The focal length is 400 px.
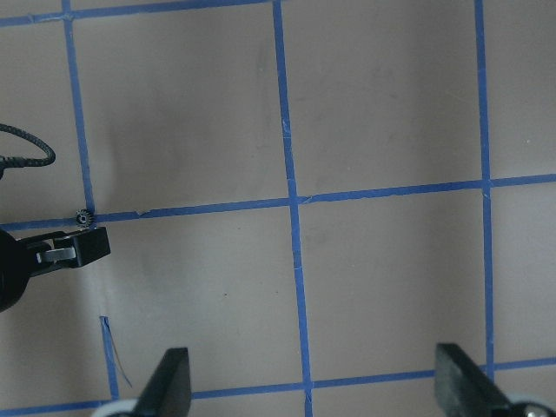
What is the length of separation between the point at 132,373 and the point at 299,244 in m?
0.27

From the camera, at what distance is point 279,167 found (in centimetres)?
48.9

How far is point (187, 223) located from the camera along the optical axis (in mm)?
495

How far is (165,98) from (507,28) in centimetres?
41.4

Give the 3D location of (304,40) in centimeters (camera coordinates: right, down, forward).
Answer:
(2.9, -19.7, 47.3)

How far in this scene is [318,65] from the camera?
47.7cm

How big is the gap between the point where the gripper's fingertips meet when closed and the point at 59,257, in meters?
0.28

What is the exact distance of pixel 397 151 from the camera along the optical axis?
1.609 feet

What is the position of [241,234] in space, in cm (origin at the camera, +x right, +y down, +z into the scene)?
(-4.8, 3.3, 49.8)

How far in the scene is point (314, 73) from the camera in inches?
18.81

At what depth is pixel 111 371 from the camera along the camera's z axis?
0.51 meters

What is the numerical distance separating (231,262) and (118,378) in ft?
0.69

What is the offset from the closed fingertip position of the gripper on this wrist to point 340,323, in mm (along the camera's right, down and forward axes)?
(65, 89, 354)

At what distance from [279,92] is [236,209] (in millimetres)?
149

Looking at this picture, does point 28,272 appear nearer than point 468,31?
Yes

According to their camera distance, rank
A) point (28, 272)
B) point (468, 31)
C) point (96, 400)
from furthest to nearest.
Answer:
point (96, 400), point (468, 31), point (28, 272)

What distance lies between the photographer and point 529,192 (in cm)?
50.0

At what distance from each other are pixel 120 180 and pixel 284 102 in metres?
0.22

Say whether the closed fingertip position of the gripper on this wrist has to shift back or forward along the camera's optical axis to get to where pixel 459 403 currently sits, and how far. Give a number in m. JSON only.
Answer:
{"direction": "back", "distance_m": 0.034}

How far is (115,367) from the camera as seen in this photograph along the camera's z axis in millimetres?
513

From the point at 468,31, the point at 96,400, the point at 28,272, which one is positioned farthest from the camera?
the point at 96,400

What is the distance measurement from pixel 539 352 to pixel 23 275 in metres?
0.60

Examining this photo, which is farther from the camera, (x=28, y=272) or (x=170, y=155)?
(x=170, y=155)

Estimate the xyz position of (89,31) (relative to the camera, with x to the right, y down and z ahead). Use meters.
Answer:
(-0.221, -0.205, 0.467)

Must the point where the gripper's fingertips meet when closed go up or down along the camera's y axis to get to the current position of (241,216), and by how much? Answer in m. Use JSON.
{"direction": "up", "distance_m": 0.048}

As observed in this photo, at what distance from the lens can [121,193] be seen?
0.49m
